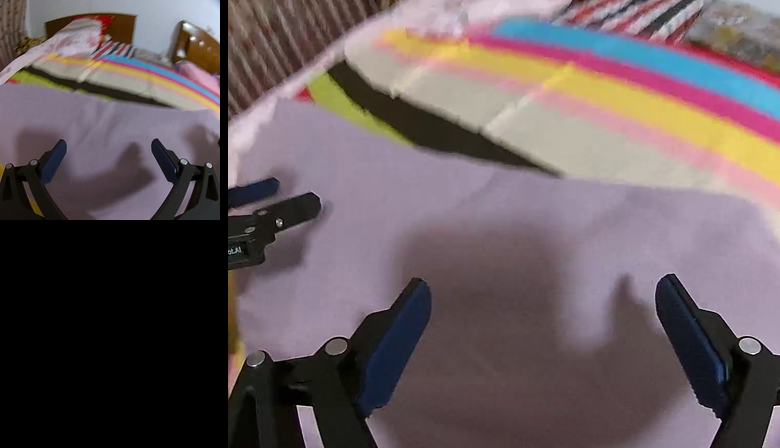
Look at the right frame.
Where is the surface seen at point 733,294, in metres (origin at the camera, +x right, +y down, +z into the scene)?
(0.105, 0.036, 0.118)

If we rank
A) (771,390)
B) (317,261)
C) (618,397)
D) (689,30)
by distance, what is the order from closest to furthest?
(771,390)
(618,397)
(317,261)
(689,30)

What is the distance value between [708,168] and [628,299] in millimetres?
117

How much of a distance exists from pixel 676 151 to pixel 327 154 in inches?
12.61

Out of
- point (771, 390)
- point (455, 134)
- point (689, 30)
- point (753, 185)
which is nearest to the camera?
point (771, 390)

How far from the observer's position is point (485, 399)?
0.138m

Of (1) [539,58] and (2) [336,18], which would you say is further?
(2) [336,18]

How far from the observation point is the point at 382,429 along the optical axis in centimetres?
14.1

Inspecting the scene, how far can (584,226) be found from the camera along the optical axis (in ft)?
0.531

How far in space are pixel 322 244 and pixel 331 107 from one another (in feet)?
0.803

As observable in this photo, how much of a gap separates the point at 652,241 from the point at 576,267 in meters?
0.040

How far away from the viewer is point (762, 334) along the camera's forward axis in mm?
105

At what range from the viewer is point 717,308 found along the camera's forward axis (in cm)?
11.9

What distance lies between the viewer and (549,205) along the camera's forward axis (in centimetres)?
17.4

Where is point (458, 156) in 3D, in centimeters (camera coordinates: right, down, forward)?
(-3.7, -5.4, 24.9)

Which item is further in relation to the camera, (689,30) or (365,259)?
(689,30)

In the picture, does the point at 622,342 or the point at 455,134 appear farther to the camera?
the point at 455,134

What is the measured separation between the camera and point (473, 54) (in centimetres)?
36.9

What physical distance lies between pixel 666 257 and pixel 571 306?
0.052 meters

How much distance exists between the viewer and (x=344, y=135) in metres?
0.290

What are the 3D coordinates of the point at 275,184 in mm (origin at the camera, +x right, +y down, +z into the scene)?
(-224, -32, 249)

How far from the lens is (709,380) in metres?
0.063

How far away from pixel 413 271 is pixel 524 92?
0.195m
